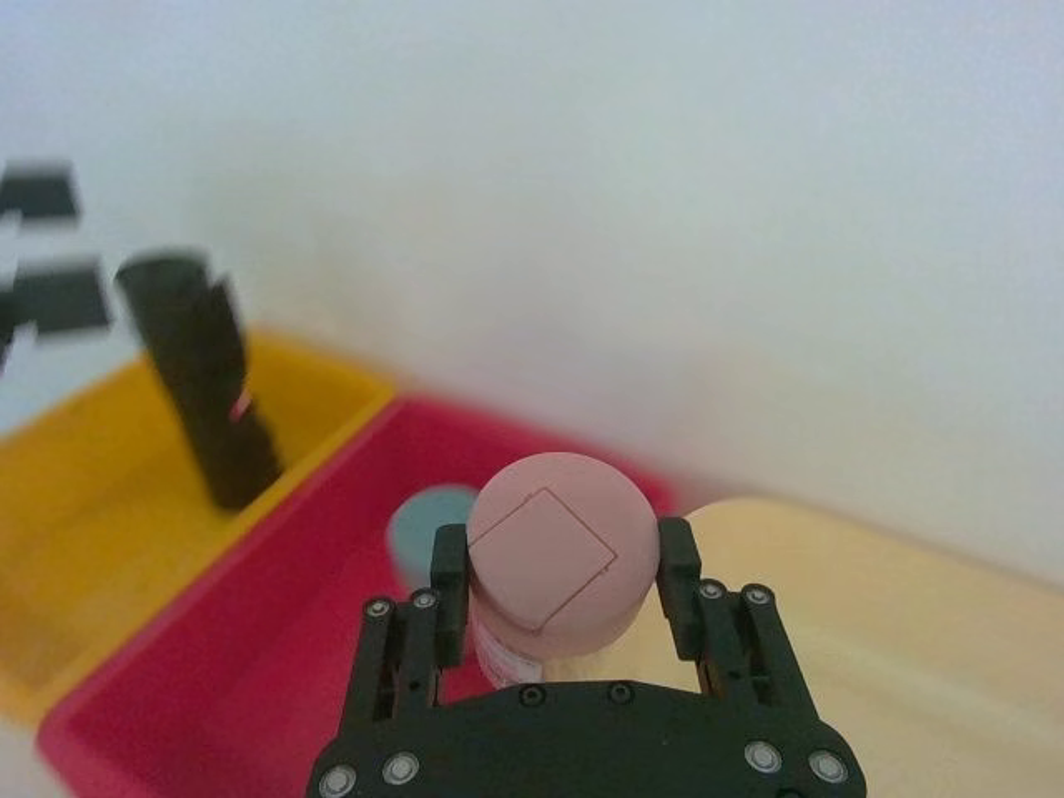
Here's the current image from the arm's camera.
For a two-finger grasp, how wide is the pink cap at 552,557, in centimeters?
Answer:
4.8 centimeters
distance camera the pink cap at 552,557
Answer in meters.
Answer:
0.164 meters
